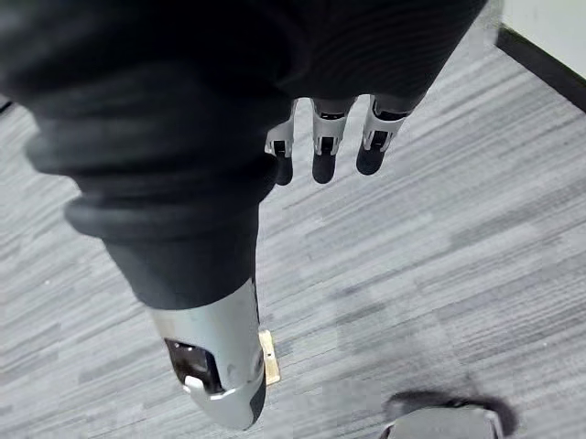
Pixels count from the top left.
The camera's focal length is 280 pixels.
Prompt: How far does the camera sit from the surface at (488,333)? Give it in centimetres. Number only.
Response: 49.6

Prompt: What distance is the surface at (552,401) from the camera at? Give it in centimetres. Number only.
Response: 43.6

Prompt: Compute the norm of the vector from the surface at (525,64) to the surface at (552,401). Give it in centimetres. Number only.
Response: 71.3

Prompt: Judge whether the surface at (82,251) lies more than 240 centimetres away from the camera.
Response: No

